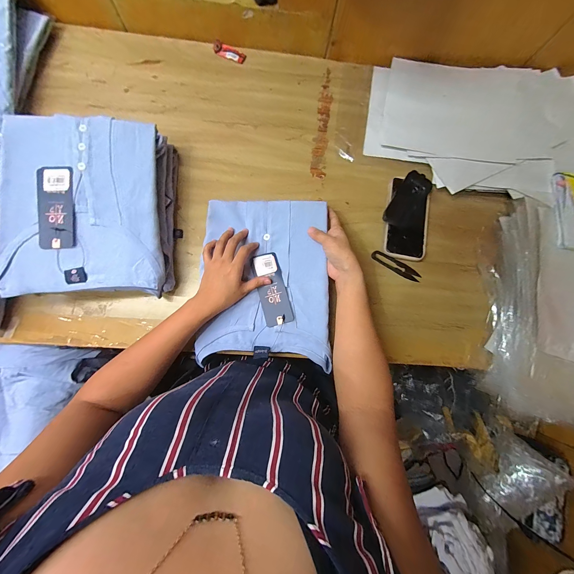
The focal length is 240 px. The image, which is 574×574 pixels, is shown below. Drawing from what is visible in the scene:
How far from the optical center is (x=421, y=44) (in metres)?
0.48

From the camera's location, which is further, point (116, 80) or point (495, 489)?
point (495, 489)

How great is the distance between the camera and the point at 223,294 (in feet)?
1.19

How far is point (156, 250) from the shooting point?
0.37 m

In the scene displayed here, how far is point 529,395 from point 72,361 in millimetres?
817

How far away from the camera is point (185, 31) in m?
0.47

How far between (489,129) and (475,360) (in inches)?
17.83

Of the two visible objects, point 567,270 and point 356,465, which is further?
point 567,270

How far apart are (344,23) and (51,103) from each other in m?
0.56

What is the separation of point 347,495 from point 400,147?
556 mm

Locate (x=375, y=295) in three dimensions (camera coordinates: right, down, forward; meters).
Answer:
(0.160, 0.016, 0.437)

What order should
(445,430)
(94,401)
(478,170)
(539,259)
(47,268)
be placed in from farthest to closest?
(445,430) > (478,170) > (539,259) > (47,268) > (94,401)

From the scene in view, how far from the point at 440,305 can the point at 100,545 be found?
0.51m

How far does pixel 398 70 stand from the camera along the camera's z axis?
49.2 centimetres

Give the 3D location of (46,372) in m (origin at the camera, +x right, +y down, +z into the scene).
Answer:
(-0.449, 0.159, 0.452)

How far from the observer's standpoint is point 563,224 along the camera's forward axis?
423 millimetres

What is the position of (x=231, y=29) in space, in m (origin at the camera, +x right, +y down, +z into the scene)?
(-0.108, -0.495, 0.466)

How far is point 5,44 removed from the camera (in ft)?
1.34

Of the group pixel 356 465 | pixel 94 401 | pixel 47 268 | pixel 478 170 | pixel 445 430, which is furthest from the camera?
pixel 445 430

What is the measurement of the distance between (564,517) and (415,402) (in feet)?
1.60

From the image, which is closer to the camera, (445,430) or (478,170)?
(478,170)

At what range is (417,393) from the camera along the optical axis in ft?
2.37

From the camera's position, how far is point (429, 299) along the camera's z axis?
0.45m
